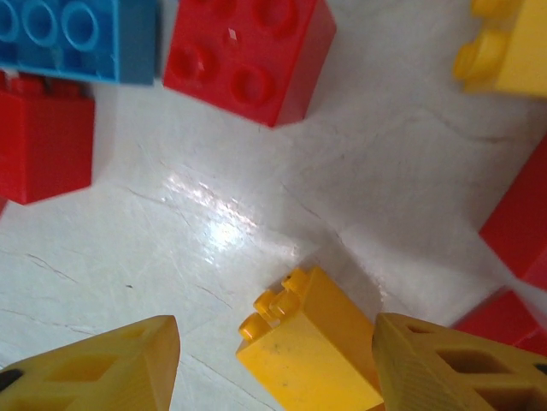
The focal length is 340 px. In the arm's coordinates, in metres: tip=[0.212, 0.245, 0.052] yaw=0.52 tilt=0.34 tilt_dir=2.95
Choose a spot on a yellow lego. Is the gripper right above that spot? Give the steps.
Yellow lego: pixel (306, 346)
Spot straight below the gripper: (286, 305)
Gap right in the picture ≈ 0.008 m
Gap up in the picture ≈ -0.010 m
Picture right, in the arm's axes = (cos(yaw), sin(yaw)) = (cos(0.52), sin(0.52)) = (0.868, 0.497)
Picture up, in the arm's axes = (-sin(yaw), cos(yaw)) = (-0.497, 0.868)
Move = gap right × picture right + gap up × picture up = 0.008 × (0.868, 0.497) + (-0.010) × (-0.497, 0.868) = (0.012, -0.005) m
New position = tip + move = (0.212, 0.245) + (0.012, -0.005) = (0.224, 0.240) m
Length of the move = √(0.012² + (-0.005)²) = 0.013 m
Lined up (within 0.02 m)? 0.013 < 0.02, so yes
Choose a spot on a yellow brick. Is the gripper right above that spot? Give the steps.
Yellow brick: pixel (506, 59)
Spot straight below the gripper: (286, 305)
Gap right in the picture ≈ 0.050 m
Gap up in the picture ≈ 0.068 m
Picture right, in the arm's axes = (cos(yaw), sin(yaw)) = (cos(0.52), sin(0.52)) = (0.868, 0.497)
Picture up, in the arm's axes = (-sin(yaw), cos(yaw)) = (-0.497, 0.868)
Move = gap right × picture right + gap up × picture up = 0.050 × (0.868, 0.497) + 0.068 × (-0.497, 0.868) = (0.010, 0.084) m
New position = tip + move = (0.212, 0.245) + (0.010, 0.084) = (0.222, 0.329) m
Length of the move = √(0.010² + 0.084²) = 0.085 m
Lined up (within 0.02 m)? 0.085 ≥ 0.02, so no
